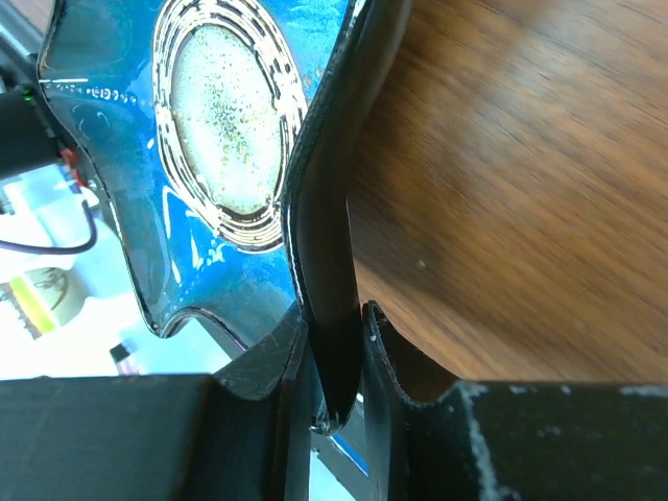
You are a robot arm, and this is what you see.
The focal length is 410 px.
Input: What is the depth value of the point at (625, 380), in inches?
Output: That's 4.5 in.
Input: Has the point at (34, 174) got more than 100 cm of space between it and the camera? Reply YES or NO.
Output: NO
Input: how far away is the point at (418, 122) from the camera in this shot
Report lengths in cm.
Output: Estimated at 12.2 cm.
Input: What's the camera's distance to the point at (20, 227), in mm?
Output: The depth is 666 mm.
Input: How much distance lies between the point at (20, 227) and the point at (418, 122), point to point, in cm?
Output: The distance is about 77.4 cm.
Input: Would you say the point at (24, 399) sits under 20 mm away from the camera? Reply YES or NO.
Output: NO
